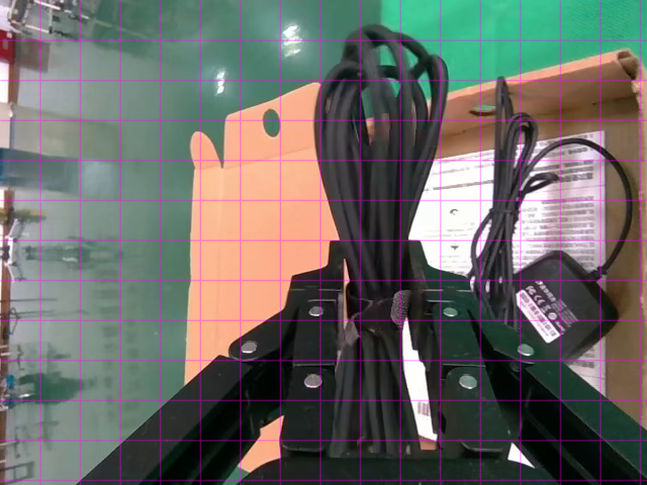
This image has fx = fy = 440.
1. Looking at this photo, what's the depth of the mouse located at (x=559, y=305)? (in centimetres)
22.7 cm.
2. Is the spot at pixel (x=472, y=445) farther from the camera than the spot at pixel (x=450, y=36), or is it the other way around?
The spot at pixel (x=450, y=36).
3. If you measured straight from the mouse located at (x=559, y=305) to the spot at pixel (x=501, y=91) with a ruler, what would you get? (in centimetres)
11.7 cm.
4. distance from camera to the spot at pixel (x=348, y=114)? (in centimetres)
14.4 cm.
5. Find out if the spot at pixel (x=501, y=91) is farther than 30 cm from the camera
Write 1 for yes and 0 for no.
0
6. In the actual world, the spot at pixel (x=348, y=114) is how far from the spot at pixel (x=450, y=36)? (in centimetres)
19.2 cm.
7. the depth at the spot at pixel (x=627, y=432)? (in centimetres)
7.9 cm.
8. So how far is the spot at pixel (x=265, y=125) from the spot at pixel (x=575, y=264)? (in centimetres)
27.4 cm.
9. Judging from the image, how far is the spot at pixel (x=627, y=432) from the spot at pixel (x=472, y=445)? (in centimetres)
3.1 cm.
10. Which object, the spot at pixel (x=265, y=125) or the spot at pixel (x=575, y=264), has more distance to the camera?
The spot at pixel (x=265, y=125).
